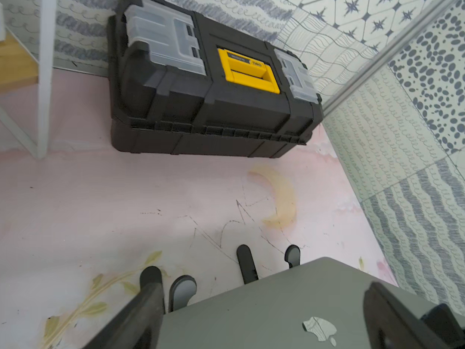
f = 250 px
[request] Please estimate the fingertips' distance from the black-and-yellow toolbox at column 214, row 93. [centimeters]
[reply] 33cm.
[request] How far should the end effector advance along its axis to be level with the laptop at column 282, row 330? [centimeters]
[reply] 8cm.
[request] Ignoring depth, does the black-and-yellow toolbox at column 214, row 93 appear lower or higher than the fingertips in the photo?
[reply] Higher.
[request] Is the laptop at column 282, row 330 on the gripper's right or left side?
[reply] Right.
